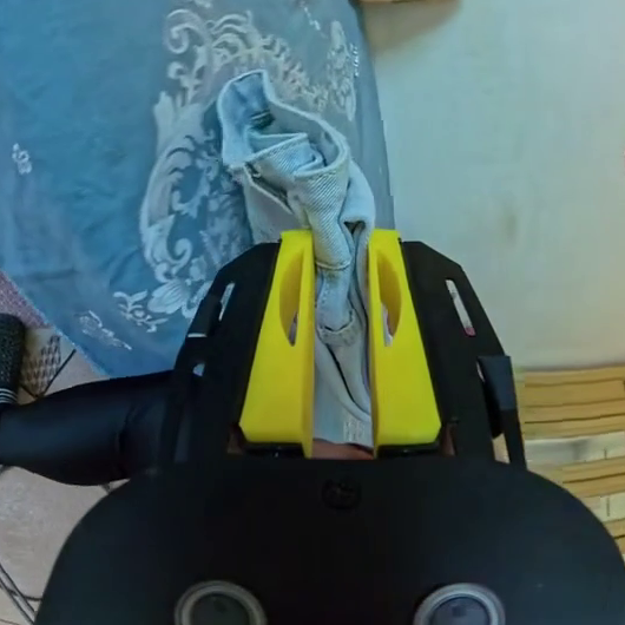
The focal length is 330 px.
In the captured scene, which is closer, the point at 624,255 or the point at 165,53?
the point at 165,53

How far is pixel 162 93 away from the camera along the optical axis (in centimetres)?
28.1

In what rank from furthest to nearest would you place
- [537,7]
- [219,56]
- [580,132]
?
[580,132] → [537,7] → [219,56]

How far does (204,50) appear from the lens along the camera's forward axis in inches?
12.57

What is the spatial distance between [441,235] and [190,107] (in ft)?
5.42

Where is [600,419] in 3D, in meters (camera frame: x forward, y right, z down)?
(1.942, 2.188, 0.974)

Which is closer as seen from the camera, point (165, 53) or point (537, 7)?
point (165, 53)

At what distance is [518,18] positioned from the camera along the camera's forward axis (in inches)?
30.38

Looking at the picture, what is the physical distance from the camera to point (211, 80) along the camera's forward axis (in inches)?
13.70

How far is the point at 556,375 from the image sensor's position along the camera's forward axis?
2.25 metres

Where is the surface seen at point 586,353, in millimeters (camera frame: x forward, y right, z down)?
(2124, 2179, 446)

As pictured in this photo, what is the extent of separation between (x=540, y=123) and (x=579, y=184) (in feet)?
1.34

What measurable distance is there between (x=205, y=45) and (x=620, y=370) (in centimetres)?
341.3

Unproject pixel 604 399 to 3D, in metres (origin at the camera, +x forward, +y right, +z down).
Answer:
(2.007, 2.290, 0.840)

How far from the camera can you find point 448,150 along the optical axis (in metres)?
1.33

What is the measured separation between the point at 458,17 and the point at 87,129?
54.97 inches

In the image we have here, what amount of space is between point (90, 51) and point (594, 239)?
7.106 ft

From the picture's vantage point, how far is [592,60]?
76.3 cm

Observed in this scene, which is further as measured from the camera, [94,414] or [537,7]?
[537,7]

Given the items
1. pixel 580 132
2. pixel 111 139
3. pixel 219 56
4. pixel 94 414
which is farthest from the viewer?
pixel 580 132

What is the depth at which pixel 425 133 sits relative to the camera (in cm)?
130.6

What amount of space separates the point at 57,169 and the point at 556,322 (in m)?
2.62

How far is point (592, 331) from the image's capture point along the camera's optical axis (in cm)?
193.7
